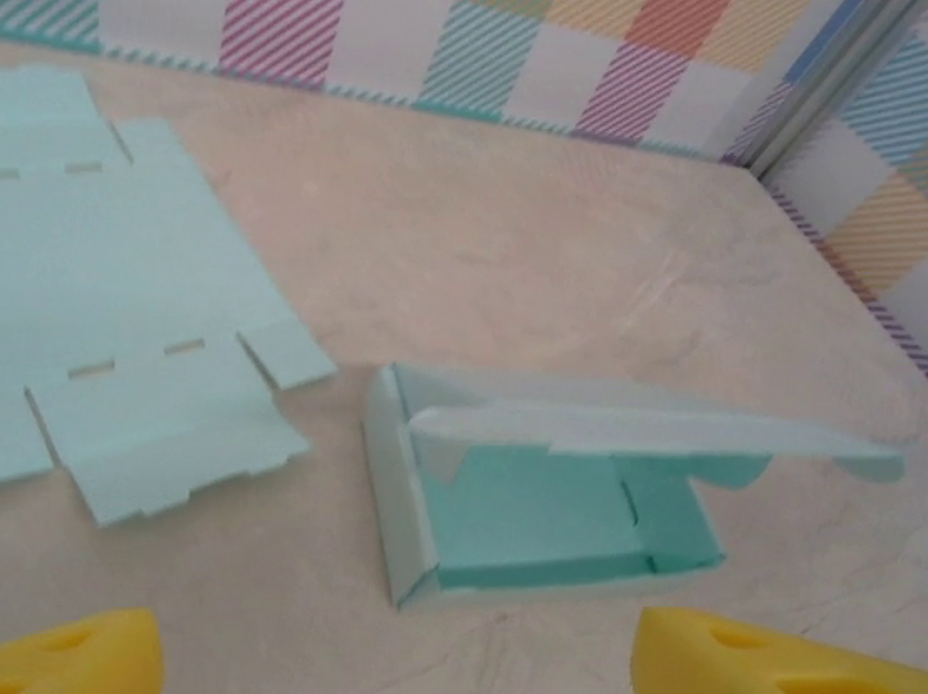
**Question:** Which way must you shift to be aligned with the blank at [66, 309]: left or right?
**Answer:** Left

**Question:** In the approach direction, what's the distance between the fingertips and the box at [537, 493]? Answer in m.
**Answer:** 0.218 meters

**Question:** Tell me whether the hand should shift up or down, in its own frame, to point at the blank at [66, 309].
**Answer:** Down

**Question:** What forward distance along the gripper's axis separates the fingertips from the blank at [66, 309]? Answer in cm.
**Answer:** 23.9 centimeters

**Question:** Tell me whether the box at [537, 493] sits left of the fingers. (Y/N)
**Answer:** N

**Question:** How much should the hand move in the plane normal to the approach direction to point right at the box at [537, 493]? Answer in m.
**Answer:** 0.076 meters to the right, 0.125 meters down

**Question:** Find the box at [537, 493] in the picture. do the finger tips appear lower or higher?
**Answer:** Lower

